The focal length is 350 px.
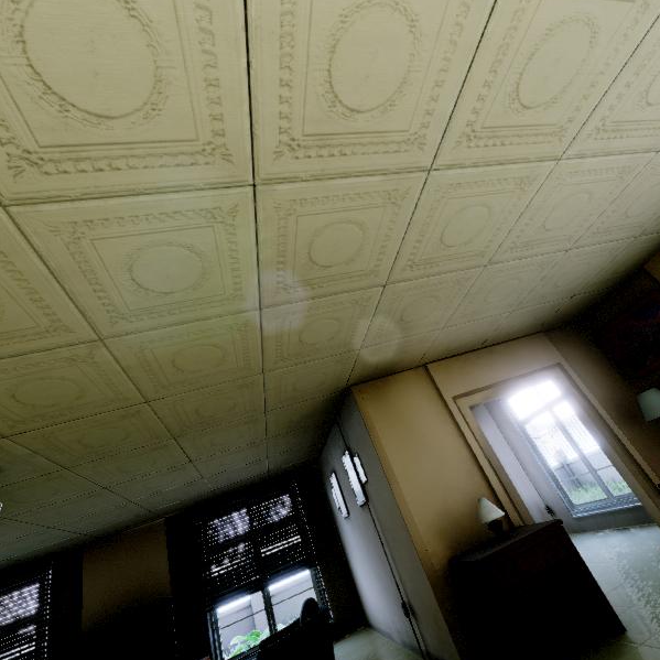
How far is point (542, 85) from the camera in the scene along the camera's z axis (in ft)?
5.81

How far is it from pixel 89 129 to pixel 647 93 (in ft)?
9.70

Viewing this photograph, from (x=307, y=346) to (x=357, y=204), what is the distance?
4.96 ft

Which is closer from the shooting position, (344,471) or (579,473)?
(344,471)

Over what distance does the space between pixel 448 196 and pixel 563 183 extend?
0.99 metres

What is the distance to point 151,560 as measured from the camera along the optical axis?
20.7ft

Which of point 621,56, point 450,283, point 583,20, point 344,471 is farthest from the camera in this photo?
point 344,471

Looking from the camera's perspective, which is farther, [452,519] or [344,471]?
[344,471]

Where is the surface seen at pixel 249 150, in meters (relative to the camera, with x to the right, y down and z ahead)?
(-0.35, -0.80, 1.55)

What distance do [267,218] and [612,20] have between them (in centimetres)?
189

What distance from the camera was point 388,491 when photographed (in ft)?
12.7

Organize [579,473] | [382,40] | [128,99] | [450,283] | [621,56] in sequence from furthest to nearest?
[579,473], [450,283], [621,56], [382,40], [128,99]

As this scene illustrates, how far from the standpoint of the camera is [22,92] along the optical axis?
1145mm

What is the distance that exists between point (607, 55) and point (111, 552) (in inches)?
343

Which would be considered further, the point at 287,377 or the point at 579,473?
the point at 579,473

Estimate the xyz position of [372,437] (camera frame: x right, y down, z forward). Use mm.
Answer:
(492, 1227, 4037)

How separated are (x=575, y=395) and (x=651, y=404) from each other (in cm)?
76

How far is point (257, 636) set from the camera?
314 inches

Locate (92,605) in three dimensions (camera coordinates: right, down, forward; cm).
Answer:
(-387, 448, 588)

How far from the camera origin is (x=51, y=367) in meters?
2.28

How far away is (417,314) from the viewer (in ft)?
11.2

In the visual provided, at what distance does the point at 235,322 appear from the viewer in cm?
254

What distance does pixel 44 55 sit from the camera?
109 centimetres
